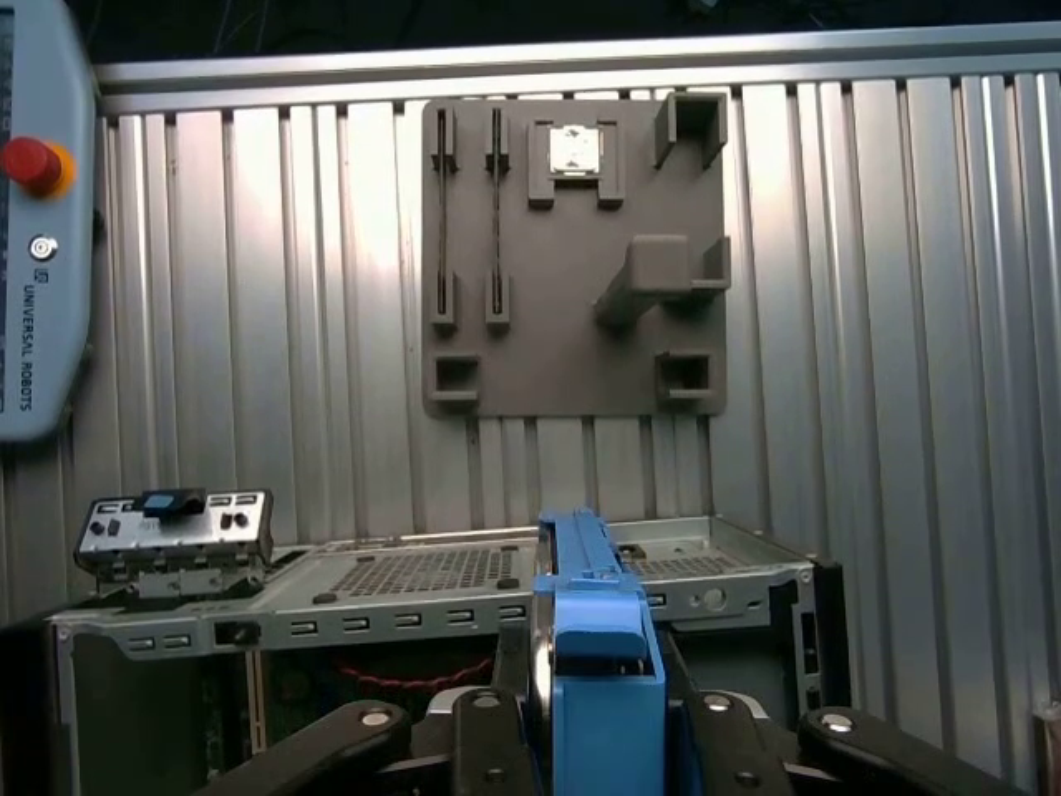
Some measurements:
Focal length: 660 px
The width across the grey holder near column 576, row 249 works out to 19.9 centimetres.
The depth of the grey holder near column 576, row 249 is 44.6 centimetres.
